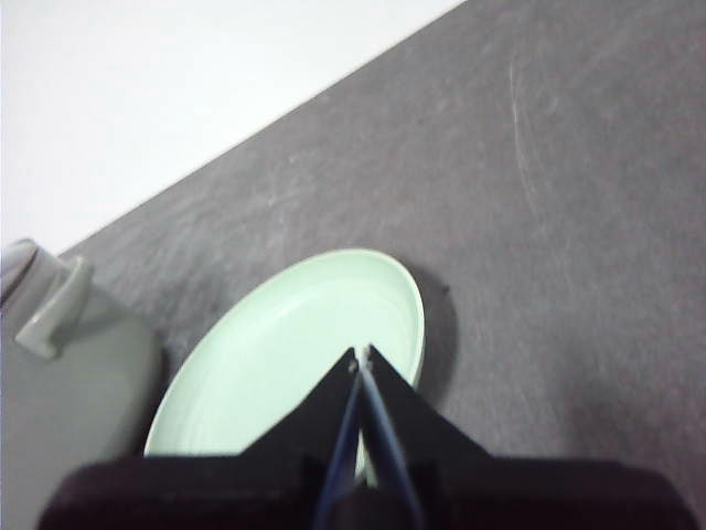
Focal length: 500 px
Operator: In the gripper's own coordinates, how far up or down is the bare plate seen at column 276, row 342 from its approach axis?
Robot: Move the gripper 10.7 cm down.
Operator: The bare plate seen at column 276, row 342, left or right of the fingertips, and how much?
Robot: It comes to 6.0 cm left.
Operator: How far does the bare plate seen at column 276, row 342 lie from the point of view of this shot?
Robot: Approximately 35.1 cm.
